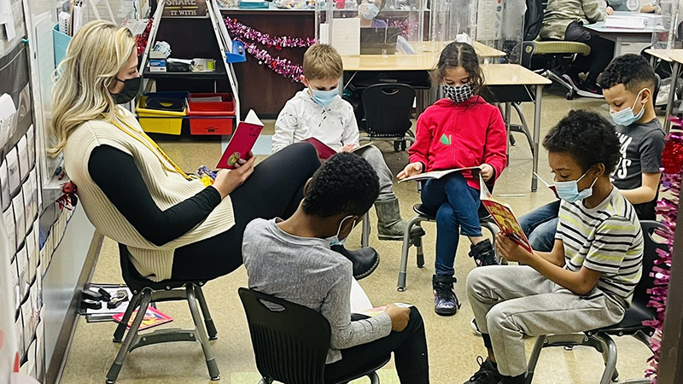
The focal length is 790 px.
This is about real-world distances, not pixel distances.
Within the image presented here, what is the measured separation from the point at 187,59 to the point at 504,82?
2662 millimetres

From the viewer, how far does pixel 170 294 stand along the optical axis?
2.67m

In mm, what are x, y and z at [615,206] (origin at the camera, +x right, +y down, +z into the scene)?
(772, 42, 2238)

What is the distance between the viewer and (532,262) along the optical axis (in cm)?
228

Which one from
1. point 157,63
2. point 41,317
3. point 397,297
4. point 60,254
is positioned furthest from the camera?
point 157,63

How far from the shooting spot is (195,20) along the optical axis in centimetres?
615

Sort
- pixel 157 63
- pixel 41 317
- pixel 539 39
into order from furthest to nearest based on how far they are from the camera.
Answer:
pixel 539 39, pixel 157 63, pixel 41 317

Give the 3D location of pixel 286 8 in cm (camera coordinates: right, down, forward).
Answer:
(-42, -142, 612)

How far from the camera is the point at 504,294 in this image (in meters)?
2.44

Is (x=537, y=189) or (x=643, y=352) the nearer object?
(x=643, y=352)

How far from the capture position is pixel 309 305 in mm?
1914

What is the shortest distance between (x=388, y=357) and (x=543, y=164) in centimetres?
361

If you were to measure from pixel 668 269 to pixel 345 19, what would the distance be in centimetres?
366

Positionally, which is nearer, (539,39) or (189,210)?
(189,210)

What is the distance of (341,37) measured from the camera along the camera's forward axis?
5195 millimetres

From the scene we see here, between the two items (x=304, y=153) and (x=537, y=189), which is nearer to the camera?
(x=304, y=153)

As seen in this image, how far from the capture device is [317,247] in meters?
1.93

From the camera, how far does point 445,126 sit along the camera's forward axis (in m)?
3.41

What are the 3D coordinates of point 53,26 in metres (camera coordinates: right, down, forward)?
(-0.91, -0.52, 2.49)

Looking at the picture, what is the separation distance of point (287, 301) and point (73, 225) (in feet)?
5.11

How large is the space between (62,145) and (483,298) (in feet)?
4.55

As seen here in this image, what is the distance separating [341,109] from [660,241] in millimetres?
1563

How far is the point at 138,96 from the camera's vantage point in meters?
5.83
